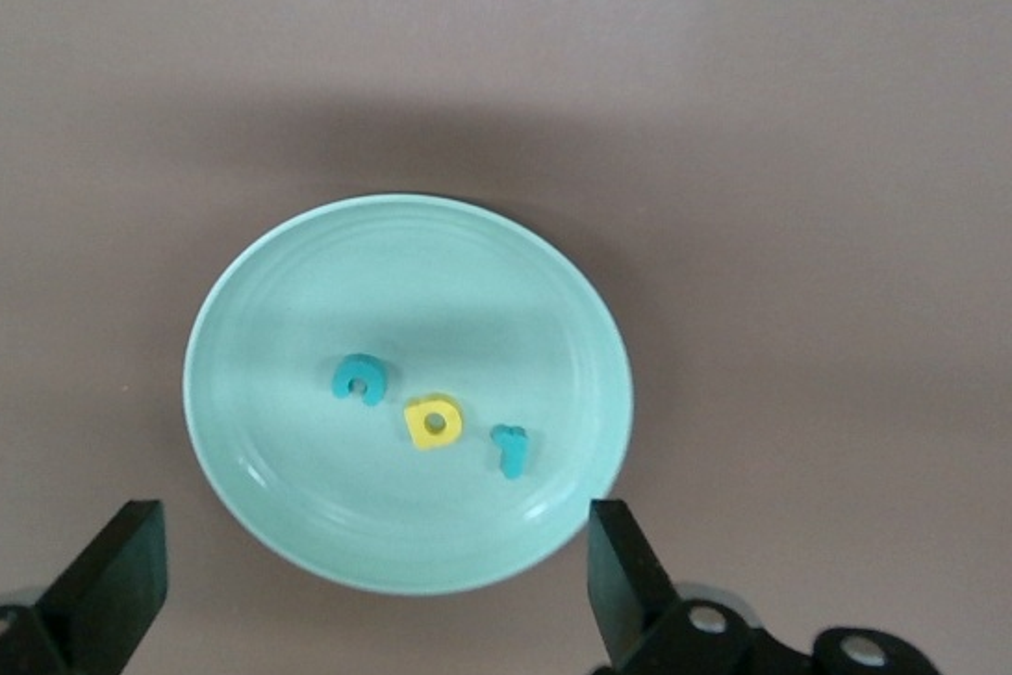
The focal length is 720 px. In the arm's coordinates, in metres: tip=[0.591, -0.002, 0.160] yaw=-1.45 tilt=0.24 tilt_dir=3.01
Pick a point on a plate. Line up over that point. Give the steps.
Plate: at (475, 314)
Going straight down, the gripper lands at: (422, 267)
Offset right in the picture ≈ 0.024 m
Offset up in the picture ≈ -0.022 m
Picture right, in the arm's axes = (cos(yaw), sin(yaw)) = (cos(-1.45), sin(-1.45)) = (0.121, -0.993)
Picture up, in the arm's axes = (-sin(yaw), cos(yaw)) = (0.993, 0.121)
Move = offset right * picture right + offset up * picture up = 0.024 * (0.121, -0.993) + (-0.022) * (0.993, 0.121) = (-0.019, -0.026) m
Goal = tip + move = (0.591, -0.002) + (-0.019, -0.026) = (0.572, -0.028) m
Length of the move = sqrt((-0.019)^2 + (-0.026)^2) = 0.032 m
Lined up already (within 0.02 m)? 0.032 >= 0.02, so no
